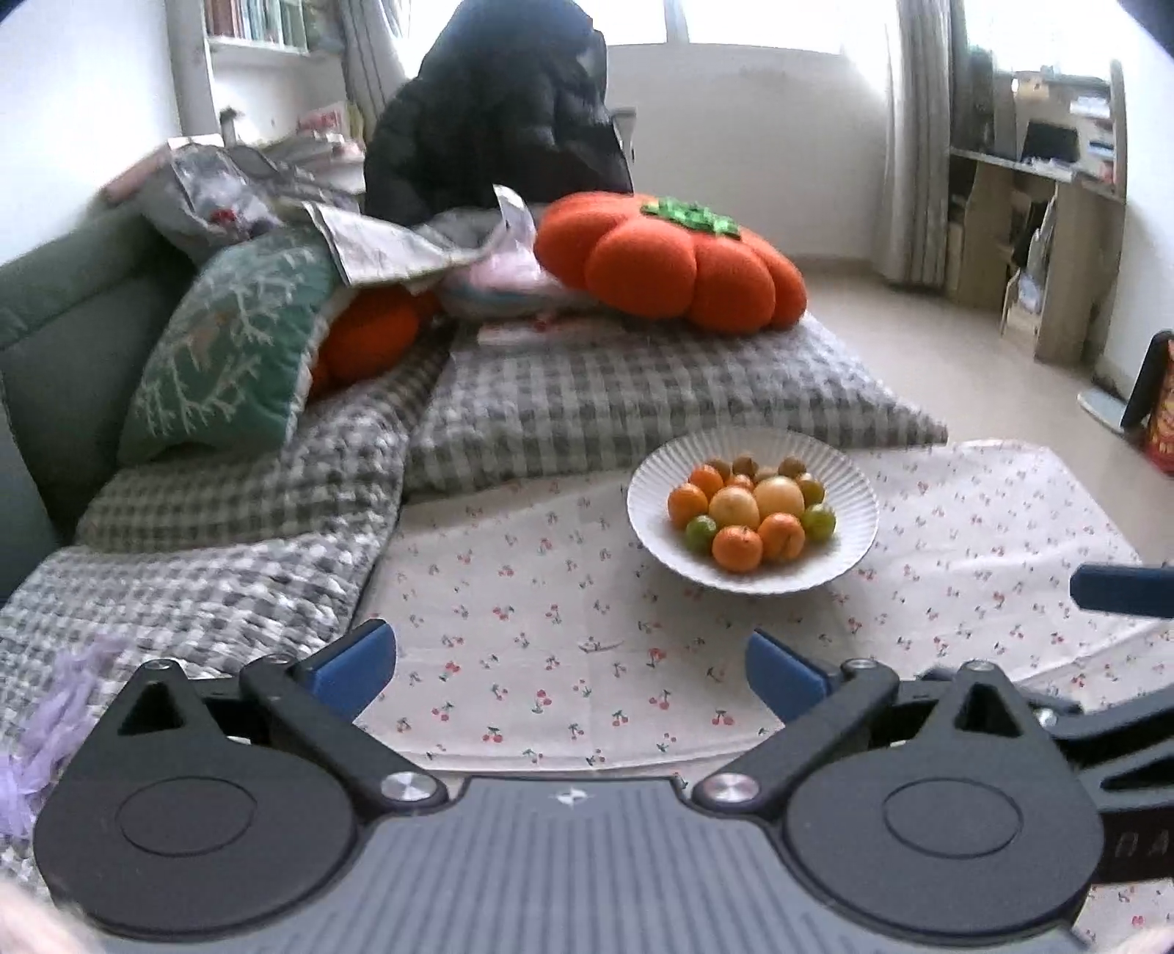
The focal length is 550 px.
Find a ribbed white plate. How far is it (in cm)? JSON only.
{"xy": [670, 465], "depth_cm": 49.5}
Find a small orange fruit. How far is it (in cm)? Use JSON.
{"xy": [735, 544], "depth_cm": 38.6}
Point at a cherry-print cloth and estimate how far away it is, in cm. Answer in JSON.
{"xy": [552, 647], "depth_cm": 39.9}
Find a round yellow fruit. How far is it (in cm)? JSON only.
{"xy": [776, 494], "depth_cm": 42.2}
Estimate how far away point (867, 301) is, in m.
1.929
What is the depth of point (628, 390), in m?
0.559
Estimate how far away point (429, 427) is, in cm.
56.6
